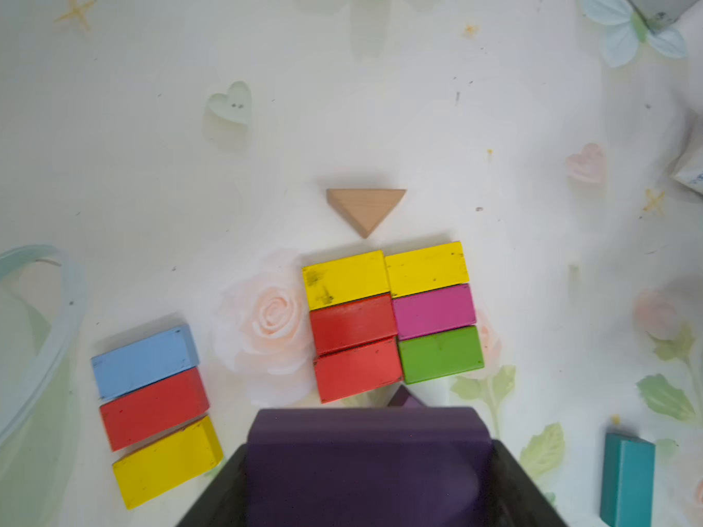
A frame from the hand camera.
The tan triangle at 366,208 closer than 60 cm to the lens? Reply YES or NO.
YES.
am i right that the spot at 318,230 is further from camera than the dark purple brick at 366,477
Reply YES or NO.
YES.
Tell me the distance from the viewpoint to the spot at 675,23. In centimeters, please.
It's 30.9 cm away.
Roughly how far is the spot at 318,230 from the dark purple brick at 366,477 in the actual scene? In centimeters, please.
I'd say 20.6 cm.
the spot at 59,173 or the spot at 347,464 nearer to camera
The spot at 347,464 is closest.
